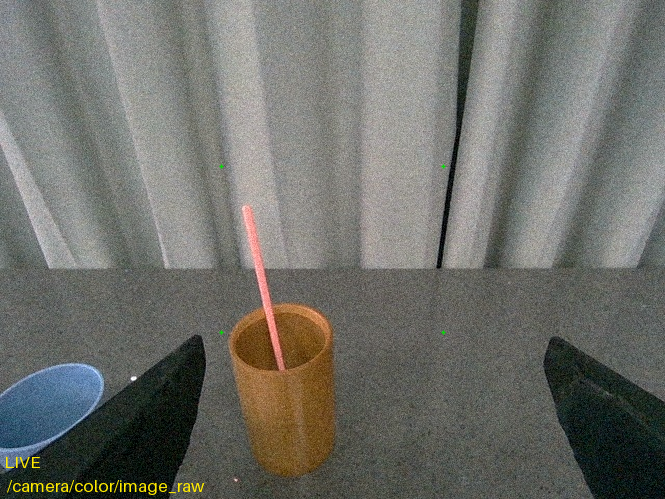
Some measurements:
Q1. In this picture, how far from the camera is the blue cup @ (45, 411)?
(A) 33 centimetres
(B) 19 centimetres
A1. A

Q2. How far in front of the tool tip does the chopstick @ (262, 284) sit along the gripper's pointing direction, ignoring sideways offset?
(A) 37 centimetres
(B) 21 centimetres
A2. B

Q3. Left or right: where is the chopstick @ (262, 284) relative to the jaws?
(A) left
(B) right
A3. A

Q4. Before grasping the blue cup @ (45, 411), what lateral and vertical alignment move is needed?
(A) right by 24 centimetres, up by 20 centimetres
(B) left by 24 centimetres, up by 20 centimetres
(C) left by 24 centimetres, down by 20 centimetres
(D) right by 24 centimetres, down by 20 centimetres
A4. C

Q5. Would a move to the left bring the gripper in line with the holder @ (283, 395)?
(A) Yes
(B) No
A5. A

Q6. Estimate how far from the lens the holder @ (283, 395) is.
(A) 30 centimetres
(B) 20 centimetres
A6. A

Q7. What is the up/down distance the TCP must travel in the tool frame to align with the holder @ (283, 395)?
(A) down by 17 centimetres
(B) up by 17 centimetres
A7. A

